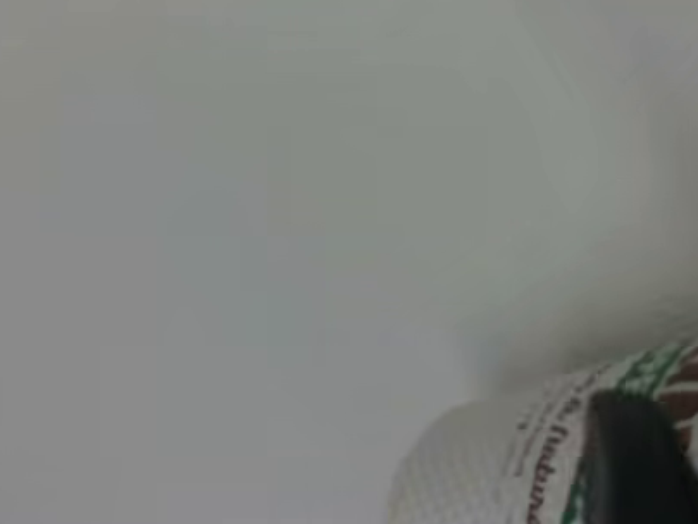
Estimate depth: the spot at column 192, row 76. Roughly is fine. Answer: It's about 31 centimetres away.
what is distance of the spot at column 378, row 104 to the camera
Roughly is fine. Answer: It's 27 centimetres away.
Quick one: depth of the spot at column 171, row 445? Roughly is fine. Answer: Looks like 36 centimetres.
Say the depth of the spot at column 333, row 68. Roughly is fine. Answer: Approximately 27 centimetres.
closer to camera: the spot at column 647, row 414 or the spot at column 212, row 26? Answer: The spot at column 647, row 414.
